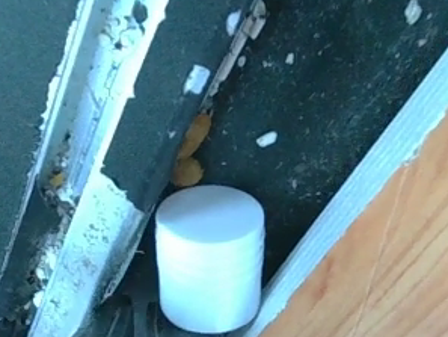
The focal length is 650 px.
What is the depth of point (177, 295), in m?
0.115
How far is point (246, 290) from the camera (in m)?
0.114
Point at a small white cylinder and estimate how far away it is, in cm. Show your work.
Pixel: (208, 233)
Opposite edges: (209, 186), (209, 333)
Size in the image = 333 − 186 = 147 px
Physical size ≈ 2.6 cm
Distance = focal length × physical size ÷ size in the image = 650 × 2.6 ÷ 147 = 11.5 cm
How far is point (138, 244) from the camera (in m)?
0.120
